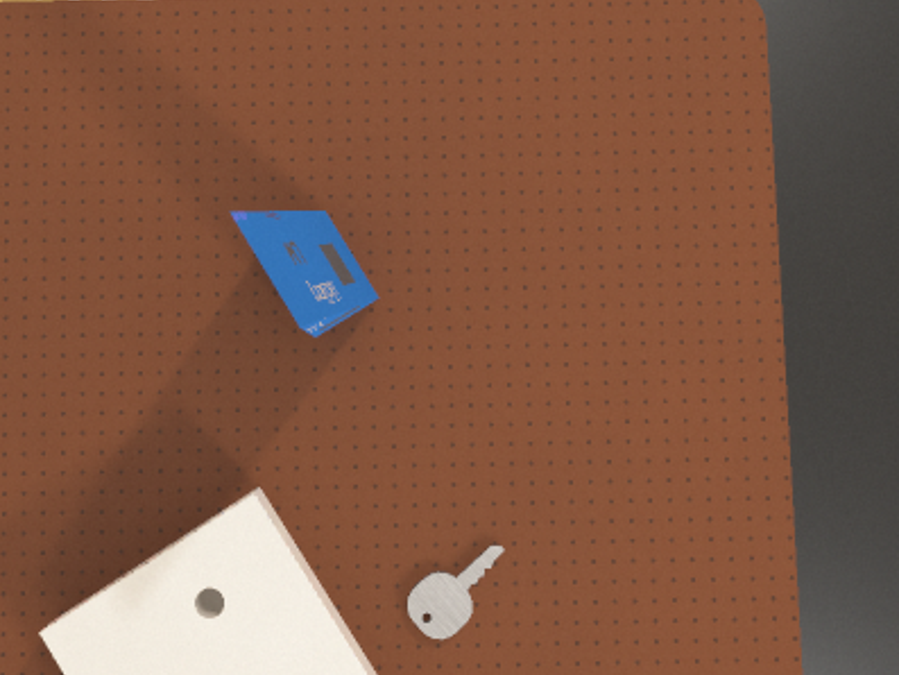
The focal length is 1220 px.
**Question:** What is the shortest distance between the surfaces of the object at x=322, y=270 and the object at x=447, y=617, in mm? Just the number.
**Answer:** 107

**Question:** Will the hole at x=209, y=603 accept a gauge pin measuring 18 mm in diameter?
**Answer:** no

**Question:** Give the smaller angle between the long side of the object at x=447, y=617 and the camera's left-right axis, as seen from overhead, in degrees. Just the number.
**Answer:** 42

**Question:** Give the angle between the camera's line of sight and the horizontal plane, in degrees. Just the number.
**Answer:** 86

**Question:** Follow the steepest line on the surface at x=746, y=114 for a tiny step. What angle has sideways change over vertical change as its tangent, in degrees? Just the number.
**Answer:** 90

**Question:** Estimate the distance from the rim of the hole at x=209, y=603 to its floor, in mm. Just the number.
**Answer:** 14

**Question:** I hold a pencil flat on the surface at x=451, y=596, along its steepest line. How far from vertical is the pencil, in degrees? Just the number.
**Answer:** 89

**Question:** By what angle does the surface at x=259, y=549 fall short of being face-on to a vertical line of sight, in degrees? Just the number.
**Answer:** 0

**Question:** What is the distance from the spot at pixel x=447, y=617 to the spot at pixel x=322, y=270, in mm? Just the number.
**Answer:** 155

